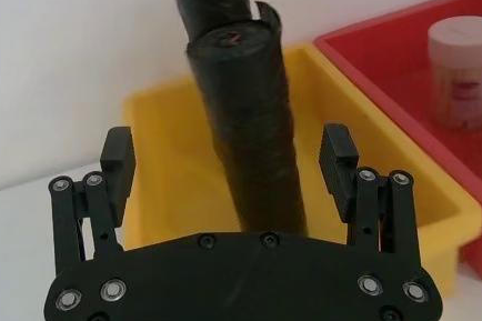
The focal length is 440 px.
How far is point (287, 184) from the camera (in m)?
0.246
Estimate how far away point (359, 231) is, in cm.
13.7
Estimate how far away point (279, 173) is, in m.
0.239
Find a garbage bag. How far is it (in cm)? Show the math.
Pixel: (249, 126)
Edge pixels: (210, 127), (292, 116)
Size in pixels = sqrt((292 - 210)^2 + (127 - 116)^2) = 83 px
Physical size: about 4.3 cm
Distance from the camera = focal length * physical size / size in pixels = 440 * 4.3 / 83 = 22.8 cm
